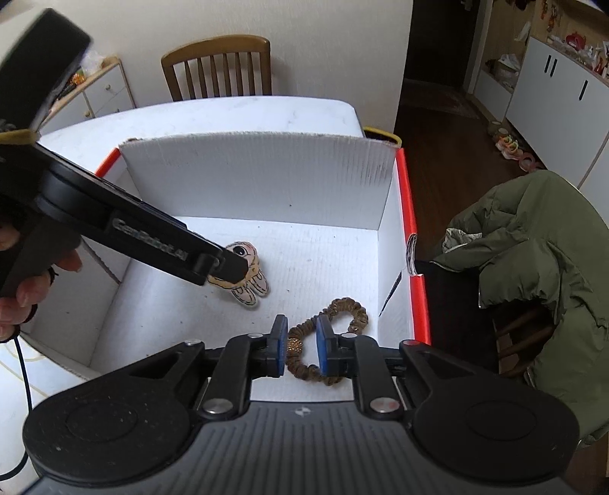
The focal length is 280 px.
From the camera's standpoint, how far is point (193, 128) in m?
0.437

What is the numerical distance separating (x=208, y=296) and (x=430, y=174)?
5.217 feet

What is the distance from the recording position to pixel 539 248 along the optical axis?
0.371 m

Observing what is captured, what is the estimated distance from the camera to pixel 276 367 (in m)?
0.093

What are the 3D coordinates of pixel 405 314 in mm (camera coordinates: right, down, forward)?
(59, 34, 154)

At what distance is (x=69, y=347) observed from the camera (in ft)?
0.600

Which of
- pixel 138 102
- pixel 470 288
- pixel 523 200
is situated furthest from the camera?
pixel 138 102

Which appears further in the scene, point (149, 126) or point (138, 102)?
point (138, 102)

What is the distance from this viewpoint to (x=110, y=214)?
3.31 inches

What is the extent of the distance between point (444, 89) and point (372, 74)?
192.6cm

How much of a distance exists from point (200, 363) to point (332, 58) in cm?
124.2

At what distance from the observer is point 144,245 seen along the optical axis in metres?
0.099

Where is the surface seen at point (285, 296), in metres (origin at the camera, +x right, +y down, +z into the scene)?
(-0.016, 0.038, 0.256)

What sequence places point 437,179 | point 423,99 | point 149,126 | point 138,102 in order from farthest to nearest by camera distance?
1. point 423,99
2. point 437,179
3. point 138,102
4. point 149,126

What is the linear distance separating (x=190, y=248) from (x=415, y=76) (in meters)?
3.005

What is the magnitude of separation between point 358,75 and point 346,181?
3.515 ft

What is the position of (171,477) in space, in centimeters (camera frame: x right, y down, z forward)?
(-2.3, 3.8, 3.4)

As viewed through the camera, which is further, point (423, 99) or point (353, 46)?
point (423, 99)

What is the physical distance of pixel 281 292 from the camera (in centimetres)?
25.8

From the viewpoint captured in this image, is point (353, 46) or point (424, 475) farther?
point (353, 46)

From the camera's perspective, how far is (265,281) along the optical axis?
0.254 metres

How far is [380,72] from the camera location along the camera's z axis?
3.288 feet

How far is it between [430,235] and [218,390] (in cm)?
134.9
